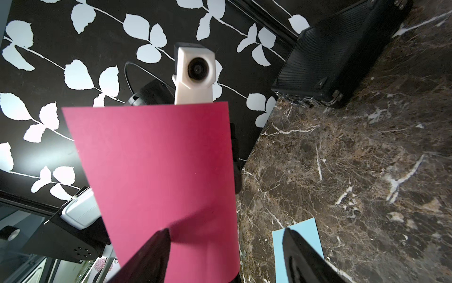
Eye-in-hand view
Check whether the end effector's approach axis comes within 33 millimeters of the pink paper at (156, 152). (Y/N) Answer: N.
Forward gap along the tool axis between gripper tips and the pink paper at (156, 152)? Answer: Something like 9 millimeters.
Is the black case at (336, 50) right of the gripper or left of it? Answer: Right, no doubt.
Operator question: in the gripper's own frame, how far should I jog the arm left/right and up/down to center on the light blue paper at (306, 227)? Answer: Shift 163 millimeters to the right and 188 millimeters down.
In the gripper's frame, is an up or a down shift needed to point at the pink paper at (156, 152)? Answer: To aim directly at the pink paper at (156, 152), the end effector must shift, in its own frame, up.
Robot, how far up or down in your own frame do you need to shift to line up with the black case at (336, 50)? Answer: That's 107 millimeters up, gripper frame.
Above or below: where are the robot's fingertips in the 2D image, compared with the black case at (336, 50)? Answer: The robot's fingertips appear below the black case at (336, 50) in the 2D image.
